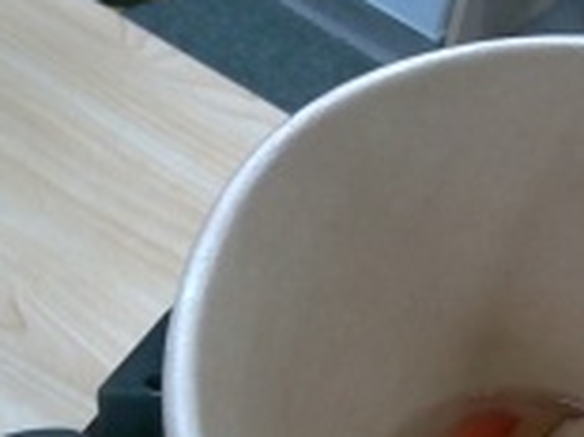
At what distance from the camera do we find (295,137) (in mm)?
87

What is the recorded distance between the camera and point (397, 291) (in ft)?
0.359

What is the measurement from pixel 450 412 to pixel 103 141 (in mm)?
330

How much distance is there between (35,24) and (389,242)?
0.440m

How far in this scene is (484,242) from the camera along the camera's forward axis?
114 mm

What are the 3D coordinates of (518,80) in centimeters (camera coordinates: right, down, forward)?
(2.7, -1.7, 9.5)

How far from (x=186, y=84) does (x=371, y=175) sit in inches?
15.50

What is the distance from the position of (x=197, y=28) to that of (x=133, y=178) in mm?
1299

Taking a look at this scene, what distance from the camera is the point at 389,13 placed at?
1648 mm

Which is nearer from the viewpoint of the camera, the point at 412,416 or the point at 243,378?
the point at 243,378

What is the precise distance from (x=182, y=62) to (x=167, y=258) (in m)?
0.156

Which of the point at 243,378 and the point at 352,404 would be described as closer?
the point at 243,378

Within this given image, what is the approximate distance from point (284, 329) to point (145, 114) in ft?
1.231

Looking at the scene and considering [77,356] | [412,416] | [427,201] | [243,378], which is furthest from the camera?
[77,356]

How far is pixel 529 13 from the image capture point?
1.827m

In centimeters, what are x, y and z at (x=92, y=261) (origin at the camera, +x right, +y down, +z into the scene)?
(-8.1, 1.9, 37.4)

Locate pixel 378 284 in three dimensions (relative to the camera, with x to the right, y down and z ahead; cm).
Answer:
(1.1, 0.8, 10.6)

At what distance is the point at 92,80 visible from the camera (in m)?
0.469

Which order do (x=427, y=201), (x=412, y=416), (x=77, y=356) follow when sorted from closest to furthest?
(x=427, y=201), (x=412, y=416), (x=77, y=356)

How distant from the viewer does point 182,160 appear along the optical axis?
43.1cm

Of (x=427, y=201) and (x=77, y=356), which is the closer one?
(x=427, y=201)

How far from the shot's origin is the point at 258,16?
172.3 centimetres

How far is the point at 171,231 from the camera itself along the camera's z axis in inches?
15.47
